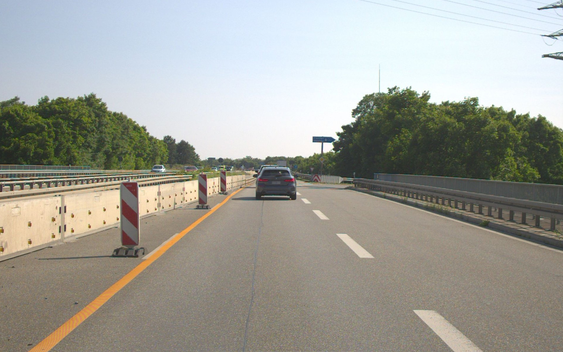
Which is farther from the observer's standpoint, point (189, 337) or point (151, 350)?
point (189, 337)

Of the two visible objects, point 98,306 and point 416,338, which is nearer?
point 416,338

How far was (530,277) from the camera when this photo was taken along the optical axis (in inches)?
563

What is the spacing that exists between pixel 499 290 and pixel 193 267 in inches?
177

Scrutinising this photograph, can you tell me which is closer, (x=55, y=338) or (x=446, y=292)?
(x=55, y=338)

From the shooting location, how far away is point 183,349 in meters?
8.22

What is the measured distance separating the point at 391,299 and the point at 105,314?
337cm

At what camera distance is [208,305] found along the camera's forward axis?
1078 cm

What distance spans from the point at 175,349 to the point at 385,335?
6.58ft

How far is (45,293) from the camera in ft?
38.1

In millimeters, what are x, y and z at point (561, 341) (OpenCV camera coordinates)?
(2495, 1466, 9033)

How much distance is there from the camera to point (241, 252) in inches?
678

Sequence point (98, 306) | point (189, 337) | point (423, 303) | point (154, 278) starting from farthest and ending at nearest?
1. point (154, 278)
2. point (423, 303)
3. point (98, 306)
4. point (189, 337)

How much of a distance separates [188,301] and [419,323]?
2774 millimetres

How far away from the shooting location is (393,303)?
11285mm

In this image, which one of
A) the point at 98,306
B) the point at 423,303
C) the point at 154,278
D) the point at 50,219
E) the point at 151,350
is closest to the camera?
the point at 151,350

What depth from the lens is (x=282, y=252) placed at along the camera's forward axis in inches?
685

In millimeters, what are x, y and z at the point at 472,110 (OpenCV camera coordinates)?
(12064, -4083, 63858)

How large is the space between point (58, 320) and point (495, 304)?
484 cm

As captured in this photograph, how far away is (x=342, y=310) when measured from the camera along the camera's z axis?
35.1ft

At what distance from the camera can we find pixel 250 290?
39.1 ft

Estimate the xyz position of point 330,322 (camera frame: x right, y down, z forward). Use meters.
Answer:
(0.47, 1.41, 9.76)

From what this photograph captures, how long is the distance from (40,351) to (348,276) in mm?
6465
